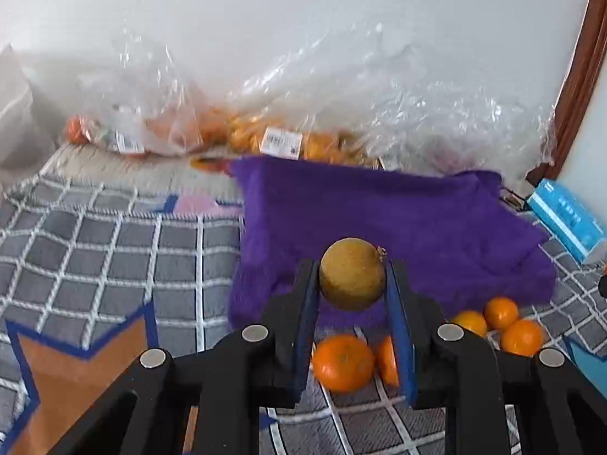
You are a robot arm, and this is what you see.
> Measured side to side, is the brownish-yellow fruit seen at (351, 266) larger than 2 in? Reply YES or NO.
NO
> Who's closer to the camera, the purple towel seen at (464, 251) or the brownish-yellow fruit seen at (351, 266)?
the brownish-yellow fruit
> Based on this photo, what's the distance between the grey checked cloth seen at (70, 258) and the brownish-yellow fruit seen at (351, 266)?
roughly 10.3 in
